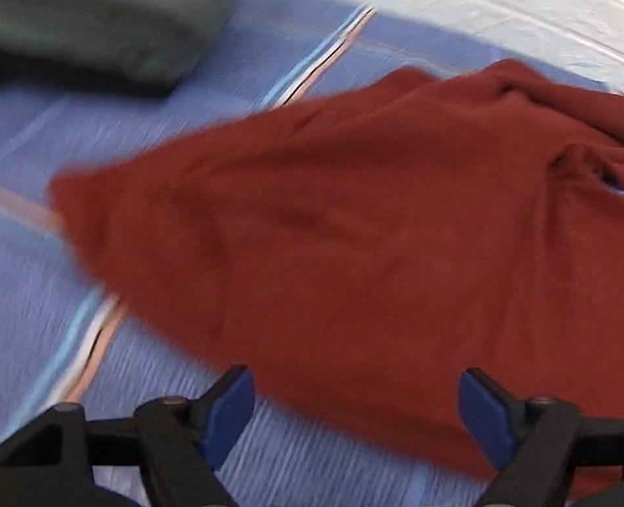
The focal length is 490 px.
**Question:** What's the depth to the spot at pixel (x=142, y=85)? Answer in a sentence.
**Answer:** The depth is 32.9 centimetres.

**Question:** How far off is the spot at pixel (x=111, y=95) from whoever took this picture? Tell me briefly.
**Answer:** About 32.9 centimetres from the camera.

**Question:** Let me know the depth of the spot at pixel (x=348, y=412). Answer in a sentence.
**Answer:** It's about 18.8 centimetres away.

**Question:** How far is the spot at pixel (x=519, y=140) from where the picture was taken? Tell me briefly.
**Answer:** 31.9 centimetres from the camera.

